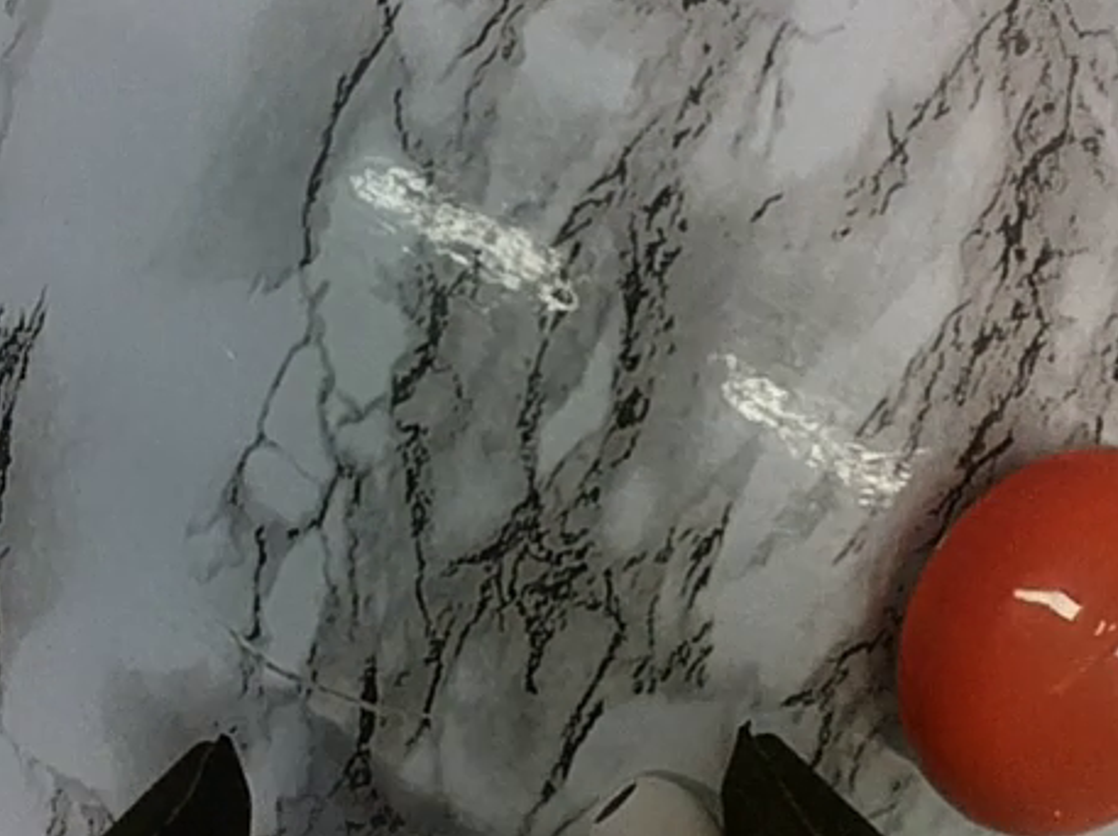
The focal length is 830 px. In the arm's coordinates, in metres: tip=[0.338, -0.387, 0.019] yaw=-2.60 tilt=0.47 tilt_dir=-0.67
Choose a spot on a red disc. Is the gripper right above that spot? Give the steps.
Red disc: pixel (1075, 629)
Spot straight below the gripper: (499, 754)
Gap right in the picture ~ 0.068 m
Gap up in the picture ~ 0.023 m
Picture right, in the arm's axes = (cos(yaw), sin(yaw)) = (cos(-2.60), sin(-2.60)) = (-0.857, -0.516)
Picture up, in the arm's axes = (-sin(yaw), cos(yaw)) = (0.516, -0.857)
Move = gap right * picture right + gap up * picture up = 0.068 * (-0.857, -0.516) + 0.023 * (0.516, -0.857) = (-0.046, -0.055) m
New position = tip + move = (0.338, -0.387) + (-0.046, -0.055) = (0.292, -0.442) m
Distance to move = sqrt((-0.046)**2 + (-0.055)**2) = 0.072 m
Lined up (within 0.02 m)? 0.072 >= 0.02, so no
